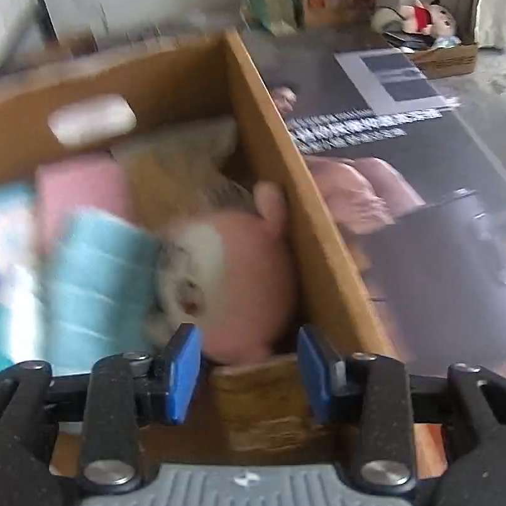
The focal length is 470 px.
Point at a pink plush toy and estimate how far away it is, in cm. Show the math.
Location: (224, 274)
Endpoints: (160, 259), (294, 281)
Apparent size = √((294 − 160)² + (281 − 259)²) = 136 px
Real size ≈ 8.2 cm
Depth = focal length × real size / apparent size = 470 × 8.2 / 136 = 28.3 cm
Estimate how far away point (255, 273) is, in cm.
26.2
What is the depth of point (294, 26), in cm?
168.3
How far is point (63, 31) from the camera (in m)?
1.903
